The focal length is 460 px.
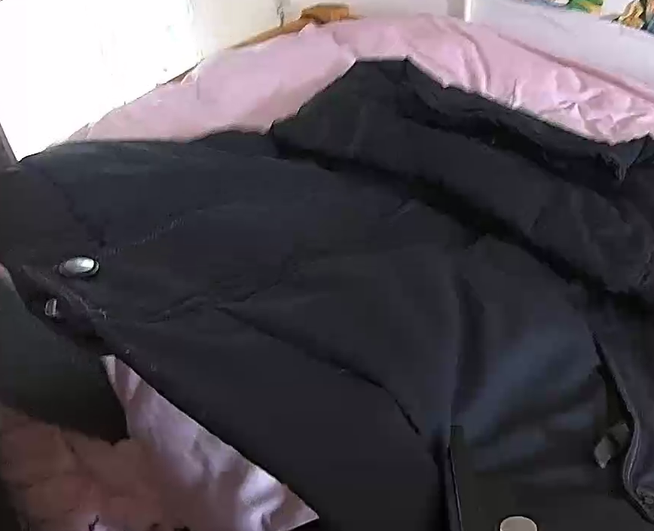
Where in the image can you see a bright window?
(87, 22)

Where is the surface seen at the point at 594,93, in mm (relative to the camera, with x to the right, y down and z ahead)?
(396, -283, 594)

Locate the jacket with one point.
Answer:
(349, 287)

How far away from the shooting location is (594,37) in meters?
0.67

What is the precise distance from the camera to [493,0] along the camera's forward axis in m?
0.76

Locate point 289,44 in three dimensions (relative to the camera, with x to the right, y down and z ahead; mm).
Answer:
(-72, -349, 675)

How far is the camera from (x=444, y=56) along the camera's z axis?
64.4cm

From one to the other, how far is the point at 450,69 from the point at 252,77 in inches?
11.25

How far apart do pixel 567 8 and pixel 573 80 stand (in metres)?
0.20

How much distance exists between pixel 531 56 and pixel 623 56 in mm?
203

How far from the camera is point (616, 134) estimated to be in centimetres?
53.8

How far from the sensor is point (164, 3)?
1435 mm

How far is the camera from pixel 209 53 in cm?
142.8

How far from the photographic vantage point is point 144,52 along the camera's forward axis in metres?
1.70

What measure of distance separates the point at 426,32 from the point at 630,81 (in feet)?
1.15

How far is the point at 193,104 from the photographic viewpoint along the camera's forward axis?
0.59 metres
